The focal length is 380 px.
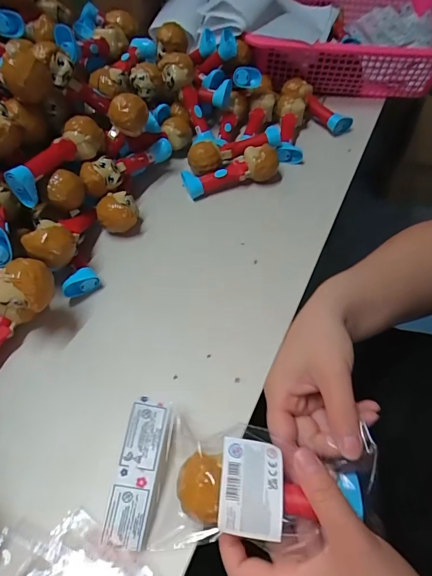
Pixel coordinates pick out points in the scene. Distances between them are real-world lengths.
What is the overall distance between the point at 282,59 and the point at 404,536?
2.089ft

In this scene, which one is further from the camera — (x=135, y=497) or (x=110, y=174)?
(x=110, y=174)

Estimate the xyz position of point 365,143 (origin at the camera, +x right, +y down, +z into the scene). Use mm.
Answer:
(224, -217, 566)

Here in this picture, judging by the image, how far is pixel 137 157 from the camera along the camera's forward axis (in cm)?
47.9

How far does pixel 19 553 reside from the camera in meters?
0.259

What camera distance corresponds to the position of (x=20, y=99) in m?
0.383

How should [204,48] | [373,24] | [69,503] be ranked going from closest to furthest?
[69,503] < [204,48] < [373,24]

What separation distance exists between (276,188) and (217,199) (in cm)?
8.3

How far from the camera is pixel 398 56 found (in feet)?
1.862

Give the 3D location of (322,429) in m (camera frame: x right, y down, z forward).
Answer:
(0.086, 0.113, 0.303)

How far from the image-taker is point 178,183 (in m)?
0.514

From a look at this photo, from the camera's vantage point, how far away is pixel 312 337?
314 mm

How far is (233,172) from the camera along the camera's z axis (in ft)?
1.592

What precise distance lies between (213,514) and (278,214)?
35.4cm

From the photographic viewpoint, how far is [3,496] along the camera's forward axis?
0.281 meters

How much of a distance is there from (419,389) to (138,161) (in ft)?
1.394

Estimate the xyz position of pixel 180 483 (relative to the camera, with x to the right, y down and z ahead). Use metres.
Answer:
(-0.025, 0.137, 0.265)

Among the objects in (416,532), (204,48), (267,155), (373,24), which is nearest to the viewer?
(416,532)

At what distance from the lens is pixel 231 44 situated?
559 mm

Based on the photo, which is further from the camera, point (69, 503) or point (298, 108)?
point (298, 108)

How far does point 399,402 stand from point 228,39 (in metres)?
0.547

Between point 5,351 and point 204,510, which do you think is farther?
point 5,351

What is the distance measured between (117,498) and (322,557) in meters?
0.140
